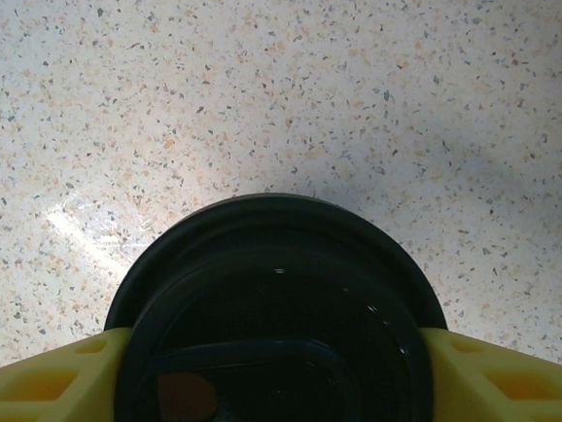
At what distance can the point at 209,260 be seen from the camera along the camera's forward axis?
0.258 ft

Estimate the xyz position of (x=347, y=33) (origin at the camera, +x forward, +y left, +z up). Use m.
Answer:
(0.194, -0.034, 0.091)

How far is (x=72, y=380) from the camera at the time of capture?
68 mm

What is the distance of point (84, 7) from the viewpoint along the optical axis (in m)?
0.19

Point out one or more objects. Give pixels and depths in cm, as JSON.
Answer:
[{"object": "lid", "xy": [276, 301], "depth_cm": 8.0}]

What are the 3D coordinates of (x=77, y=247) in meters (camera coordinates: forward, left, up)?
(0.205, 0.112, -0.020)

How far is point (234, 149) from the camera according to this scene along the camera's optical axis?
7.86 inches

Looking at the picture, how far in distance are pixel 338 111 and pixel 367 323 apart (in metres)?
0.14

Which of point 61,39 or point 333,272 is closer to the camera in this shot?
point 333,272

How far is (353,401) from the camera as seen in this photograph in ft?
0.27

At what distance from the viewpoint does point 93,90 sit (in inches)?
7.79

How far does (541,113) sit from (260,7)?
0.15 metres

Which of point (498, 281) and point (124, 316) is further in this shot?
point (498, 281)

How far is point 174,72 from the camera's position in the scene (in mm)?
197

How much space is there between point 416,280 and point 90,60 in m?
0.20

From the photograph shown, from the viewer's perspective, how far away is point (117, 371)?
0.259 feet

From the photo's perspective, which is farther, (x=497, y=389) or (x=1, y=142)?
(x=1, y=142)

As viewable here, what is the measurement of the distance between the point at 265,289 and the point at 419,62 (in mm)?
165
